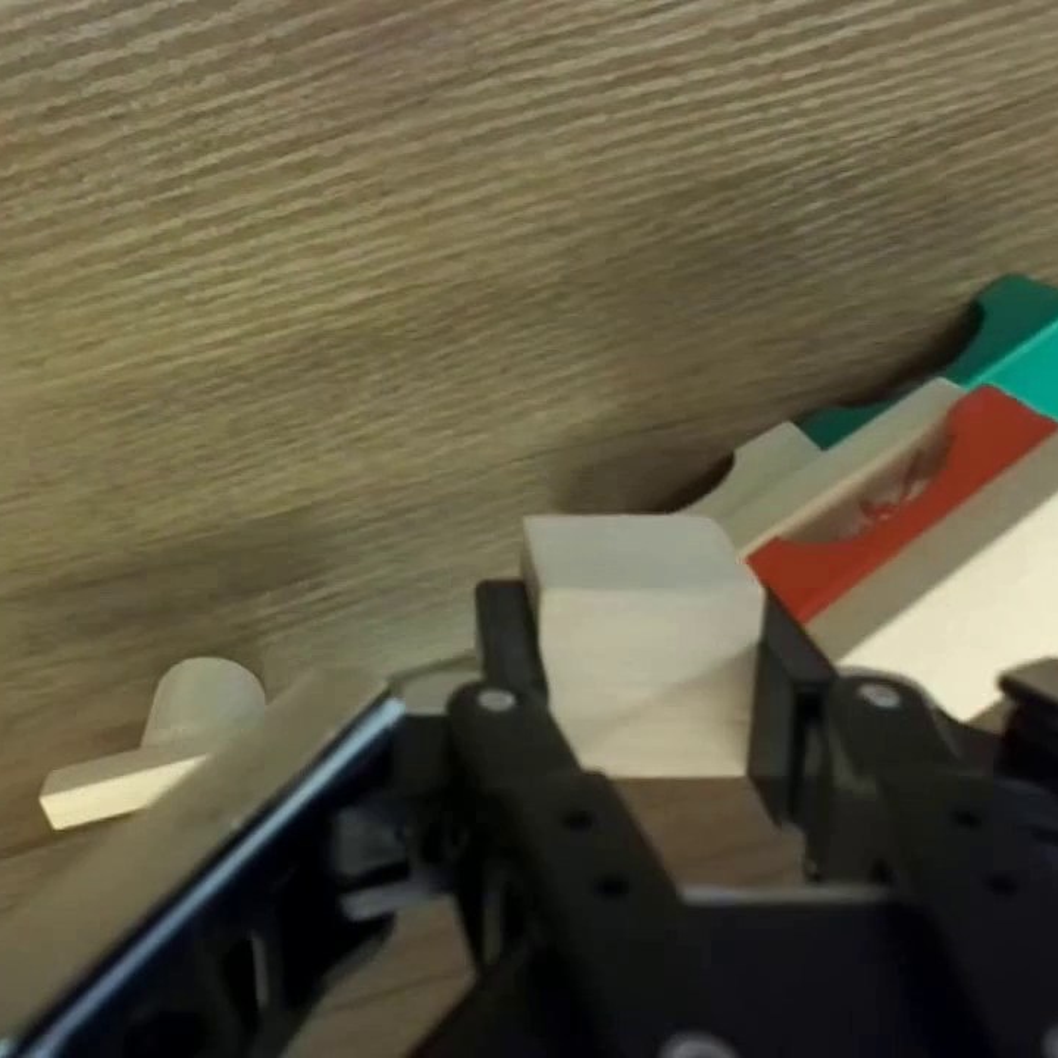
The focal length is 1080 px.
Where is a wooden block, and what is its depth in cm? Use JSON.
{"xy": [645, 592], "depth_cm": 14.4}
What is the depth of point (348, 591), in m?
0.28
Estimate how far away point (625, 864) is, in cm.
9.1
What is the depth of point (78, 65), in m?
0.22
